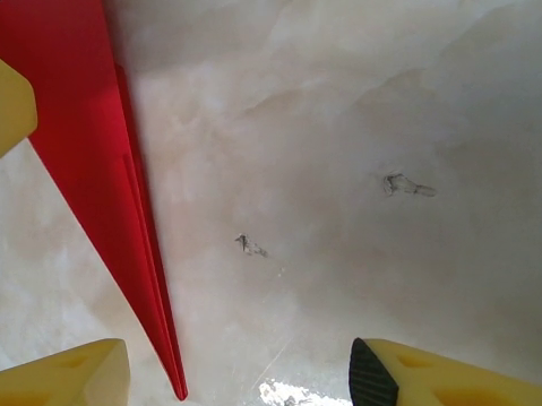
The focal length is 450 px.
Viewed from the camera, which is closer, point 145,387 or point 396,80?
point 396,80

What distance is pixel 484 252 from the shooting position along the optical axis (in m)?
0.113

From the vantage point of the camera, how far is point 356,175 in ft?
0.425

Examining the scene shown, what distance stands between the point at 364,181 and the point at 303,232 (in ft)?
0.081

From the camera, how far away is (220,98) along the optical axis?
0.156 m

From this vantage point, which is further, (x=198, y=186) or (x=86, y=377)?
(x=198, y=186)

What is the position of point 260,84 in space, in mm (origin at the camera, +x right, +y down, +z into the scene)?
(-4, -39, 147)

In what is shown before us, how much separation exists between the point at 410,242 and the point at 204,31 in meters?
0.103

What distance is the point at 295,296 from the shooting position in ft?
0.460

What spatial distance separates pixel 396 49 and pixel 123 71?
0.114 metres

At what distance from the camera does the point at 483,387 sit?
0.238 ft

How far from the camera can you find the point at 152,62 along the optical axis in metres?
0.175

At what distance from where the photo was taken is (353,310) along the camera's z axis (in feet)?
0.427

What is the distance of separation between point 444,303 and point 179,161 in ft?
0.334

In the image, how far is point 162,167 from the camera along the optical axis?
0.562 ft

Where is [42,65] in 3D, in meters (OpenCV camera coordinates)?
(-0.103, -0.062, 0.191)

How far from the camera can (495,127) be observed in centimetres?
11.1

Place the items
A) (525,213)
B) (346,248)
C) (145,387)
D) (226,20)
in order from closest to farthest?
(525,213), (346,248), (226,20), (145,387)

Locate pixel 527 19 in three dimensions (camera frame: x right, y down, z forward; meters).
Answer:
(0.060, -0.043, 0.107)

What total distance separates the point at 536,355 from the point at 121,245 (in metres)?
0.142

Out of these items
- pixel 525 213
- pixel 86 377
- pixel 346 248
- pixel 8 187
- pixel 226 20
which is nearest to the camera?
pixel 86 377

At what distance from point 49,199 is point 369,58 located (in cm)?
16.7

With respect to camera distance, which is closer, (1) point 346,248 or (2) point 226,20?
(1) point 346,248
